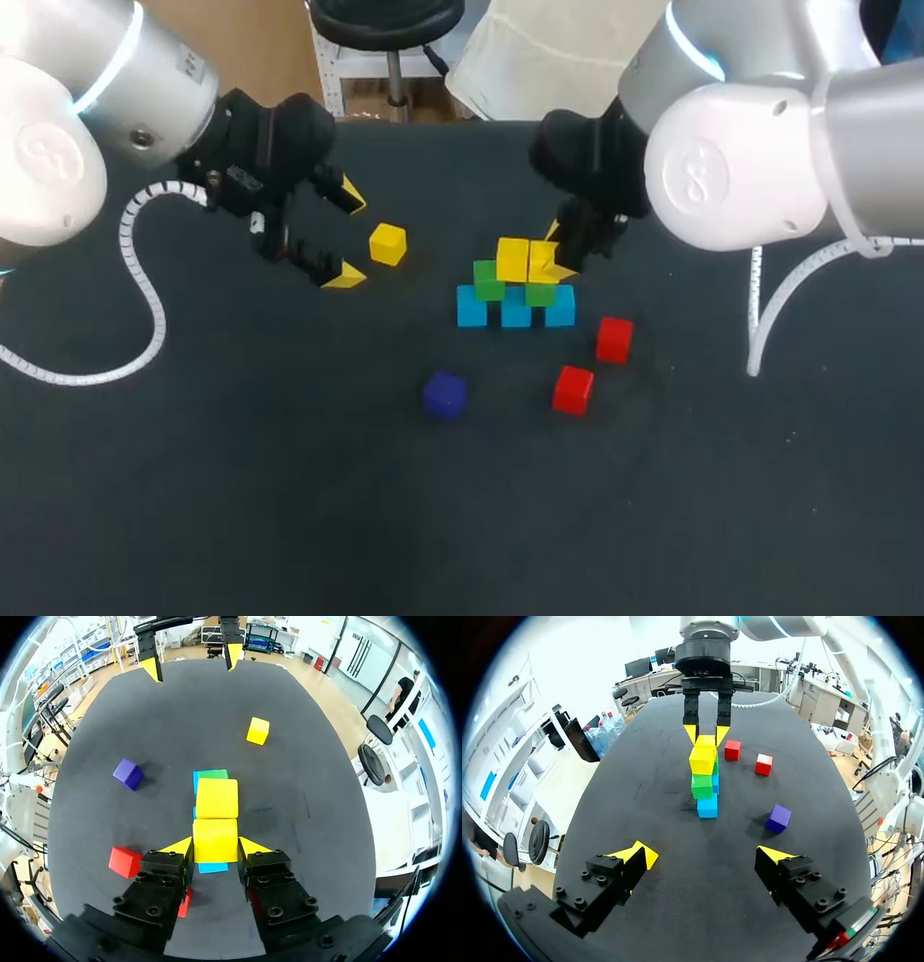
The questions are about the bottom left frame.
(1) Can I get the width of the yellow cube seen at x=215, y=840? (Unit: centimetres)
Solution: Measured across, the yellow cube seen at x=215, y=840 comes to 2.8 centimetres.
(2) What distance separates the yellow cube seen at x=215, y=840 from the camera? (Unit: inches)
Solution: In this image, the depth of the yellow cube seen at x=215, y=840 is roughly 3.5 inches.
